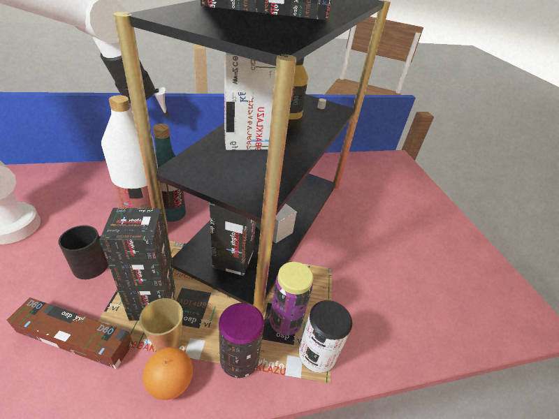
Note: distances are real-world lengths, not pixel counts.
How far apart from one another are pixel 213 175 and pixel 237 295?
0.244 m

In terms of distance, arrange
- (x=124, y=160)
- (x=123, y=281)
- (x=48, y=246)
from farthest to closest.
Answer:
(x=48, y=246) → (x=124, y=160) → (x=123, y=281)

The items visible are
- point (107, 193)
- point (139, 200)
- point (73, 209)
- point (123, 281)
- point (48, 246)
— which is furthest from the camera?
point (107, 193)

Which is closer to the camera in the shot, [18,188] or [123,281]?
[123,281]

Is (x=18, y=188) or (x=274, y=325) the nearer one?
(x=274, y=325)

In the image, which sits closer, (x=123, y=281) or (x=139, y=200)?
(x=123, y=281)

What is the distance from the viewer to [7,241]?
0.687 m

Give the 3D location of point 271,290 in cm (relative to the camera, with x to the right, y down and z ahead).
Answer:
(-1.6, 16.5, 67.5)

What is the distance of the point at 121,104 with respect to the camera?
1.811 ft

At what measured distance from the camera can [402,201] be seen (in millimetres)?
947

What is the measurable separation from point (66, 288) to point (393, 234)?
28.49 inches

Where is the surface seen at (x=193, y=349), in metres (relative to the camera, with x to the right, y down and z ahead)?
(-0.147, 0.239, 0.569)

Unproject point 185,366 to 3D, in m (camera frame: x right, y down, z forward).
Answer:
(-0.139, 0.232, 0.494)

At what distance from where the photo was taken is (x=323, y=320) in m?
0.499

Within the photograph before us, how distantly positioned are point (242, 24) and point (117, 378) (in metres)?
0.549

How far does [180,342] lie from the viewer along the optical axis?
576mm

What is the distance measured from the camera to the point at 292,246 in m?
0.757

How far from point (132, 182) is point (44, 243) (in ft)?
0.882

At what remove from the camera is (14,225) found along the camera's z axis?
0.689m

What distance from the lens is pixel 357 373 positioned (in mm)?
569

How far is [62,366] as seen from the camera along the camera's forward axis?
0.528 metres

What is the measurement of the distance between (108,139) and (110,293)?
0.945 feet

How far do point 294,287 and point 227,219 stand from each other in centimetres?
17.1
